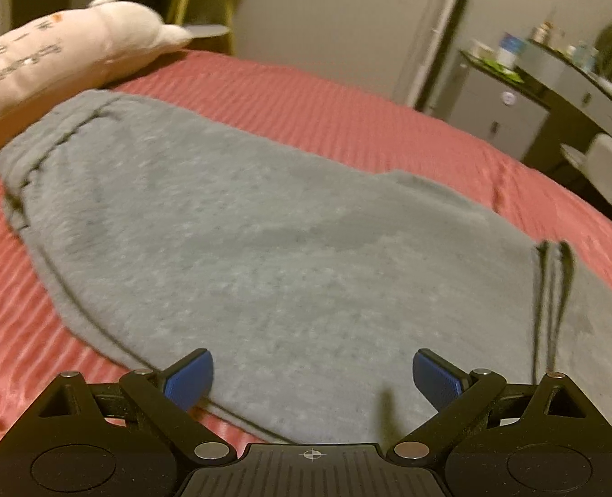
Query: I want to know how far the red bed seen at (356, 102) is from the camera. Measure in metres.
Result: Along the camera's viewing axis, the red bed seen at (356, 102) is 0.48m out.
Query: What's the extra depth of the surface at (308, 197) beyond the surface at (366, 415), in metres?
Result: Measured from the camera, the surface at (308, 197) sits behind the surface at (366, 415) by 0.09m.
Query: How far from the camera would you say the gray pants seen at (265, 243) is, in metres?
Result: The gray pants seen at (265, 243) appears at a camera distance of 0.23m.
